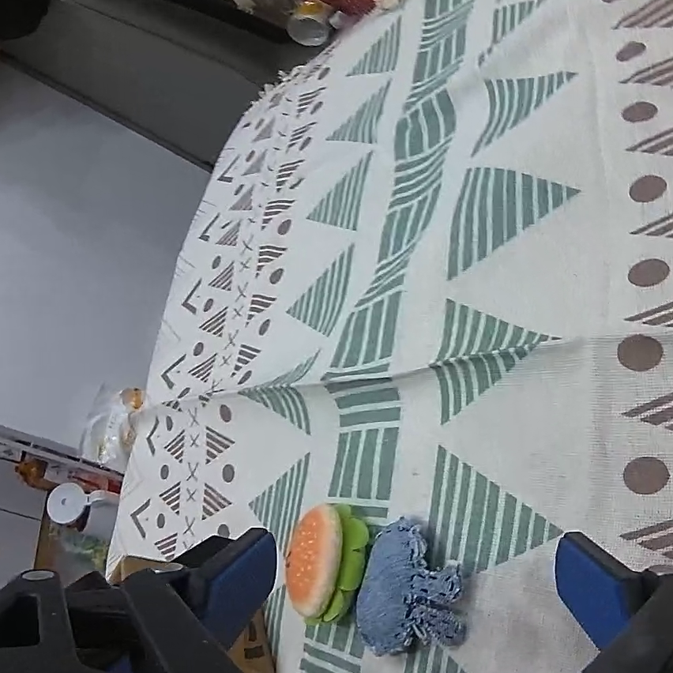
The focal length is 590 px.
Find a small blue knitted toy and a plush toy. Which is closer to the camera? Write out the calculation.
Small blue knitted toy: at (402, 601), depth ~ 24.2 cm
Plush toy: at (327, 540), depth ~ 27.0 cm
Depths: 24.2 < 27.0
Answer: small blue knitted toy
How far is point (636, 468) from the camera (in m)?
0.205
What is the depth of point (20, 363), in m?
1.211
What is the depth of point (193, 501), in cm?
46.0
